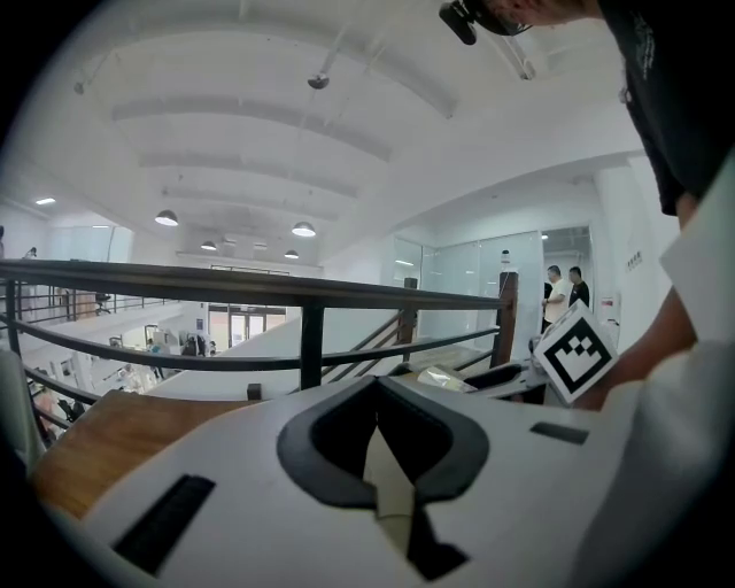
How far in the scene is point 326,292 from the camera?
469mm

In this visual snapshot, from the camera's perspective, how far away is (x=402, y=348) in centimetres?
65.4

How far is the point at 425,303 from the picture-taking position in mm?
679

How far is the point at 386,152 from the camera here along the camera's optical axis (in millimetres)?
2853

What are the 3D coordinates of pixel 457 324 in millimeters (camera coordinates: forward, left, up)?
(3659, -1972, -713)

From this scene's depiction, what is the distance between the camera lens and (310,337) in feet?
1.496

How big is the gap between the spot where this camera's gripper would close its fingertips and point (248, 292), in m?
0.403

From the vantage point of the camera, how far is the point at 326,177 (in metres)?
3.608

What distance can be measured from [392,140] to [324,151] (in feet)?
4.312

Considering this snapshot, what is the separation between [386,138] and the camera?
8.148 feet

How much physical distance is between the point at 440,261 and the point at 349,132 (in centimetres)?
353.3

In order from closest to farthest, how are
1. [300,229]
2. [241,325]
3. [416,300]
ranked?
1. [416,300]
2. [300,229]
3. [241,325]

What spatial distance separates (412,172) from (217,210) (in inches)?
225.47

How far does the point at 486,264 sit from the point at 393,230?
2128mm

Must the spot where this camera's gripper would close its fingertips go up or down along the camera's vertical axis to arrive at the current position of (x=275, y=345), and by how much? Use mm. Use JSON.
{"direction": "down", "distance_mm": 490}

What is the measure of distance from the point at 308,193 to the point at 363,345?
161.68 inches

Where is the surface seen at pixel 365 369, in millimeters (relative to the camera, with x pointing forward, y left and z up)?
(2163, 61, -1000)

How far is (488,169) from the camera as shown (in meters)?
1.472

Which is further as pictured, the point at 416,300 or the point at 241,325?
the point at 241,325

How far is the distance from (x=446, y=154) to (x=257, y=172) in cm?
380.3

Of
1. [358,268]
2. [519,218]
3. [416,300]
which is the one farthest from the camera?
[358,268]

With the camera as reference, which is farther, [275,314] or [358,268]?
[275,314]

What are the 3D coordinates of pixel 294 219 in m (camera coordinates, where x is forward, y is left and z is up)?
(5.233, 2.508, 2.423)

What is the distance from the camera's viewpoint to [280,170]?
3234mm

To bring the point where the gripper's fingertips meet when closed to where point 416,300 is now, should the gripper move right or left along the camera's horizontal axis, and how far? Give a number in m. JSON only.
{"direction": "right", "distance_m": 0.166}

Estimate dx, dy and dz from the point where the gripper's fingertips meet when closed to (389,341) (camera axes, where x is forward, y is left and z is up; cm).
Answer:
(249.8, -29.1, -69.8)

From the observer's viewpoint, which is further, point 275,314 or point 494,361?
point 275,314
